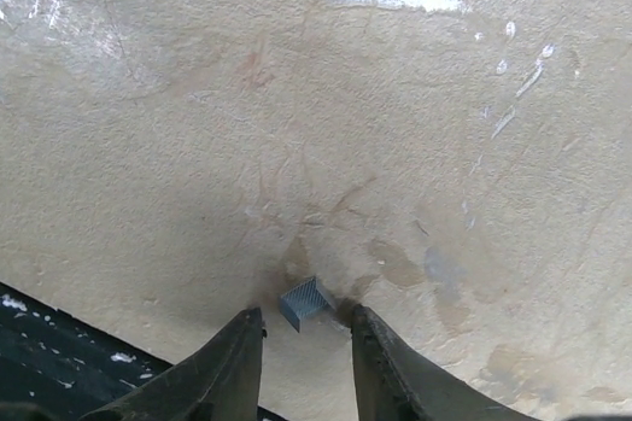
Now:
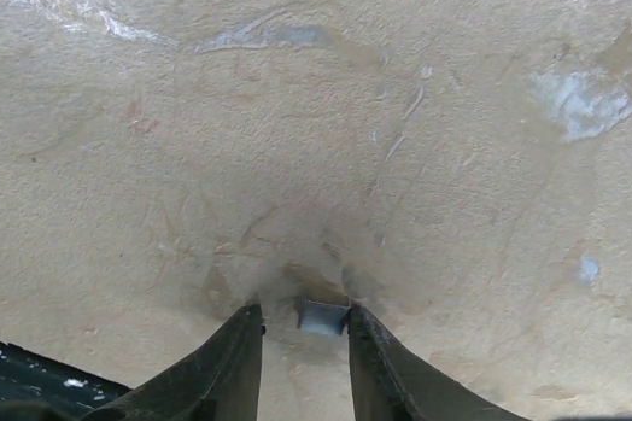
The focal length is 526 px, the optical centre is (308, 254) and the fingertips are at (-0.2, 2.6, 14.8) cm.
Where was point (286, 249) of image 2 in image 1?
[375, 223]
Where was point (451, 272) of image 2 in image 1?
[532, 260]
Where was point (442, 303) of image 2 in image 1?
[516, 292]
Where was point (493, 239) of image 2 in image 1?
[578, 228]
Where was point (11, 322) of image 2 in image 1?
[66, 285]
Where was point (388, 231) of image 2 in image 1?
[480, 212]
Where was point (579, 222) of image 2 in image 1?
out of view
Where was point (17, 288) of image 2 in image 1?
[82, 247]
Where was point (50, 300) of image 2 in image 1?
[114, 263]
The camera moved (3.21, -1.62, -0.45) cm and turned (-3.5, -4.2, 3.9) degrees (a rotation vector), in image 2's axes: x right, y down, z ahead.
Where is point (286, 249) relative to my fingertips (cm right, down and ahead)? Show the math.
In image 1: (375, 223)
Lens distortion: small
With the camera's turn undone = (375, 223) rotated by (3.5, 4.2, -3.9) degrees = (412, 184)
Parallax in x = 412 − 286 = 126 px
Pixels from centre = 412 − 308 = 104 px
Depth = (focal length × move right − pixels from centre × move ahead) ÷ parallax = (526 × 3.21 − 104 × (-0.45)) ÷ 126 = (1688.46 − (-46.8)) ÷ 126 = 1735.26 ÷ 126 = 13.8 cm
Right of the camera = (x − centre x) × depth ÷ focal length = (286 − 308) × 13.8 ÷ 526 = -0.6 cm
Down from the camera = (y − centre y) × depth ÷ focal length = (249 − 254) × 13.8 ÷ 526 = -0.1 cm
Offset = (right, down, depth) − fingertips = (-0.6, -0.1, 13.8) − (-0.2, 2.6, 14.8) = (-0.4, -2.7, -1.0) cm
Between the fingers? no
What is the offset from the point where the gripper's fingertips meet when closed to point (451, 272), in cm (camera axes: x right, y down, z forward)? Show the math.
In image 1: (532, 260)
Lens distortion: small
With the camera's turn undone = (532, 260) rotated by (3.5, 4.2, -3.9) degrees = (578, 210)
Parallax in x = 578 − 451 = 127 px
Pixels from centre = 578 − 308 = 270 px
Depth = (focal length × move right − pixels from centre × move ahead) ÷ parallax = (526 × 3.21 − 270 × (-0.45)) ÷ 127 = (1688.46 − (-121.5)) ÷ 127 = 1809.96 ÷ 127 = 14.3 cm
Right of the camera = (x − centre x) × depth ÷ focal length = (451 − 308) × 14.3 ÷ 526 = 3.9 cm
Down from the camera = (y − centre y) × depth ÷ focal length = (272 − 254) × 14.3 ÷ 526 = 0.5 cm
Offset = (right, down, depth) − fingertips = (3.9, 0.5, 14.3) − (-0.2, 2.6, 14.8) = (4.1, -2.1, -0.5) cm
Between the fingers? no
